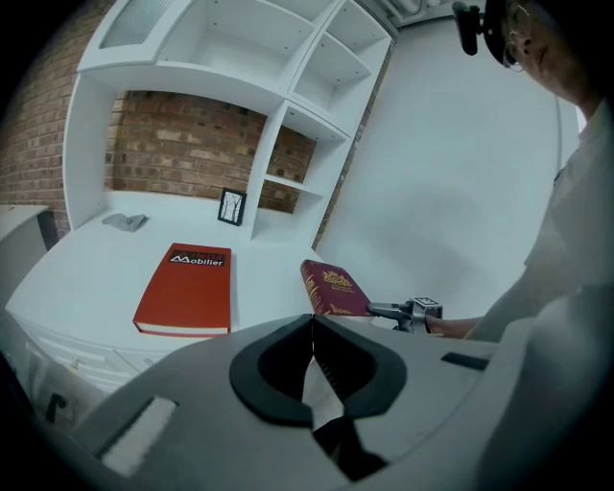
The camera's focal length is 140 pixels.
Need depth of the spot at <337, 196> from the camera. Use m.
Approximately 0.979m.
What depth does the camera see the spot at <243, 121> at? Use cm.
The depth is 50.6cm.
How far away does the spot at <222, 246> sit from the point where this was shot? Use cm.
44.2cm, roughly.
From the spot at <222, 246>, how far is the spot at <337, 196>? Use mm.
801mm or so.
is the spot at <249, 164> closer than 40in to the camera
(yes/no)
Yes.
